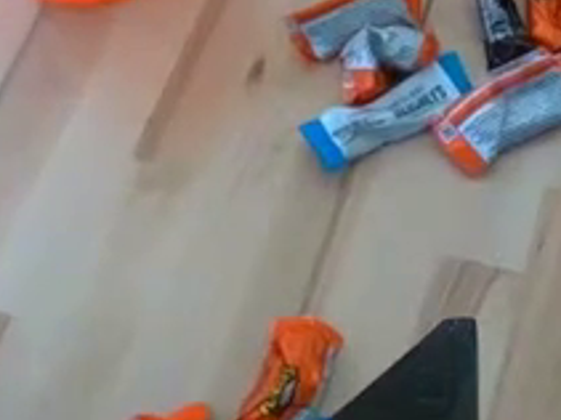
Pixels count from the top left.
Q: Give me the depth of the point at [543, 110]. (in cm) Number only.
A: 42.4
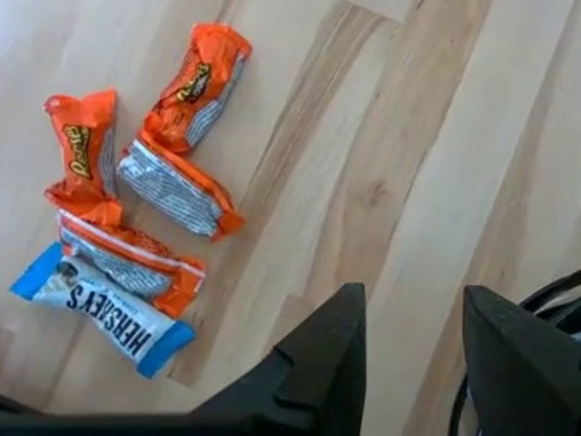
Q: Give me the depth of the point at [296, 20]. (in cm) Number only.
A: 30.0
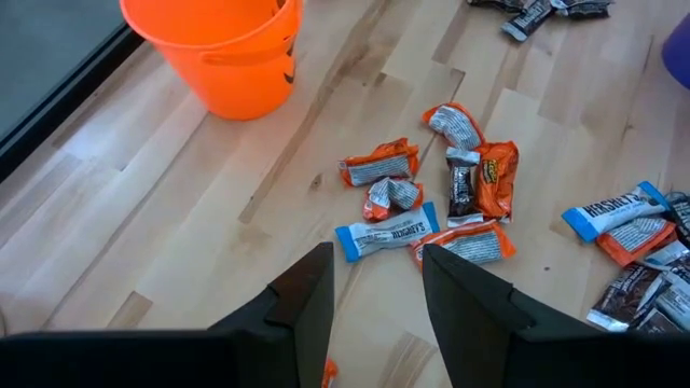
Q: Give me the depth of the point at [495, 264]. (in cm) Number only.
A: 30.9
